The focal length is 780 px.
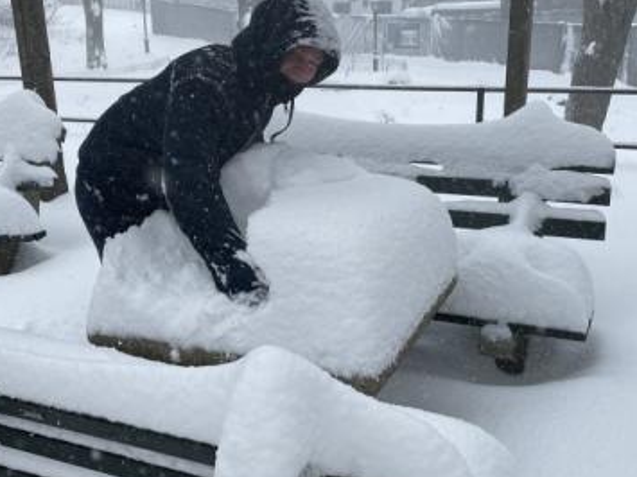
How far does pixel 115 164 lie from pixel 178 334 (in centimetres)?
76

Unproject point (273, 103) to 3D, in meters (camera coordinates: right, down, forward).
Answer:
(-0.18, -0.53, 3.09)

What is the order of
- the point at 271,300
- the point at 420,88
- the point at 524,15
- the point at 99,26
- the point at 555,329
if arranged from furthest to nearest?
1. the point at 99,26
2. the point at 420,88
3. the point at 524,15
4. the point at 555,329
5. the point at 271,300

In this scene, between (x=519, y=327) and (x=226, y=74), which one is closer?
(x=226, y=74)

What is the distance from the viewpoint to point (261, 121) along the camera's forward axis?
3077mm

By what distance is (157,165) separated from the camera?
3.01 metres

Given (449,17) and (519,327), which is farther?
(449,17)

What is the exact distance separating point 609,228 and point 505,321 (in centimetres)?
264

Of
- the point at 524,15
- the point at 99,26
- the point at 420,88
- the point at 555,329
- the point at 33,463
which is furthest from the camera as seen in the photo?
the point at 99,26

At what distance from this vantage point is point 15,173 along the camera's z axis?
5.48 meters

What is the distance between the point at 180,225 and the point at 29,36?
14.7ft

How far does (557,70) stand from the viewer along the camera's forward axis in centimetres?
2669

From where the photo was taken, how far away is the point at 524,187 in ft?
13.9

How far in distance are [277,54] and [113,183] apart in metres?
0.82

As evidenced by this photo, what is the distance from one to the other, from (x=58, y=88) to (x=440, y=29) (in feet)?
48.0

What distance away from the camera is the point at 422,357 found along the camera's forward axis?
378 cm

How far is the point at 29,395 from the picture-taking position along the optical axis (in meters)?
1.58

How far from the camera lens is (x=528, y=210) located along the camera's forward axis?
4.14 m

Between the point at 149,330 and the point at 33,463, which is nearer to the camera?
the point at 33,463

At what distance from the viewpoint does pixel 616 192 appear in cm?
670

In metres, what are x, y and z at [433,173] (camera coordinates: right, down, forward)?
(0.65, -0.37, 4.46)

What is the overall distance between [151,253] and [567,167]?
7.57 feet

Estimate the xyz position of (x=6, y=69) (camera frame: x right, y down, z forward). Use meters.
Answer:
(-13.05, -7.09, 32.43)
